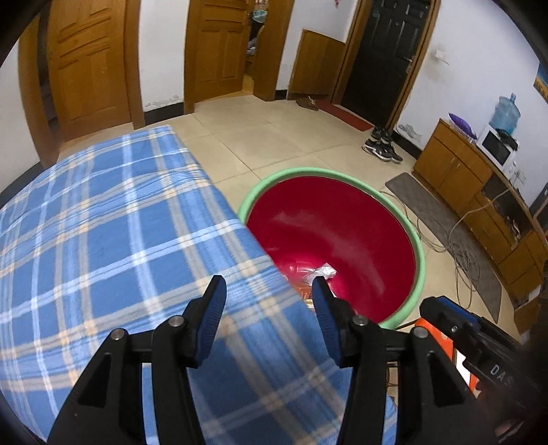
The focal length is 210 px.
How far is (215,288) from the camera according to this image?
0.11m

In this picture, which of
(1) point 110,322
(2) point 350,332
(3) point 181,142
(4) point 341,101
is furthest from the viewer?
(4) point 341,101

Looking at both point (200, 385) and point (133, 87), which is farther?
point (133, 87)

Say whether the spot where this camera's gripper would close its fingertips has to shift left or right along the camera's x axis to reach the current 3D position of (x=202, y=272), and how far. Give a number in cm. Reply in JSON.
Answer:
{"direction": "left", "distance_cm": 5.6}

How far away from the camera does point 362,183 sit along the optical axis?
0.980 ft

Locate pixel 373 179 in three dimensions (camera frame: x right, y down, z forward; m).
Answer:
(0.701, -0.327, 1.310)

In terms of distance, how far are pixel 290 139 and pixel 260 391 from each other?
154.0cm

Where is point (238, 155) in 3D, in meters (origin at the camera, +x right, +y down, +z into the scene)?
(-0.199, -0.431, 1.222)

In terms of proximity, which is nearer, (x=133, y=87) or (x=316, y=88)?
(x=133, y=87)

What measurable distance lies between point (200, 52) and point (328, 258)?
2.01 meters

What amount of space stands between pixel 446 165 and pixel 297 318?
1.76 m

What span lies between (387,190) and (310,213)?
118.0cm

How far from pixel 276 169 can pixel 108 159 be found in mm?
1028

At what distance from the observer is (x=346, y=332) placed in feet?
0.23

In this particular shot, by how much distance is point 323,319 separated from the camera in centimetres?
9.2

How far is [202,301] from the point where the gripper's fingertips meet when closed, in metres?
0.05

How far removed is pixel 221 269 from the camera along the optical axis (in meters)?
0.17

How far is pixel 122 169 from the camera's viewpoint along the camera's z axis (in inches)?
8.61

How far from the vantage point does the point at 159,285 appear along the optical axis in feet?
0.49

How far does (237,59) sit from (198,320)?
2.48 meters

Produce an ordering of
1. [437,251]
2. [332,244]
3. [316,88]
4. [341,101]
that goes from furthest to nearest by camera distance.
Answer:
[341,101] > [316,88] > [437,251] > [332,244]

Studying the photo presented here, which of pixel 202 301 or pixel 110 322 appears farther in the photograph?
pixel 110 322

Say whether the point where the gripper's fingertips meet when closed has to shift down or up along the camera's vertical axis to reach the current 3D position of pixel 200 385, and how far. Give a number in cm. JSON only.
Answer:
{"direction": "down", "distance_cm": 7.5}

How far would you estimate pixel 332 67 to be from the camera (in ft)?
6.37

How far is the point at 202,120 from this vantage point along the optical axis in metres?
1.47

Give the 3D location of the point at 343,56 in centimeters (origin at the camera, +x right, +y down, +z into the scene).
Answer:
(87.5, -206.7, 183.4)

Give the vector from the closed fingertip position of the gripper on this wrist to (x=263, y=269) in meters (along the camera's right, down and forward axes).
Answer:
(-0.006, 0.001, 0.045)
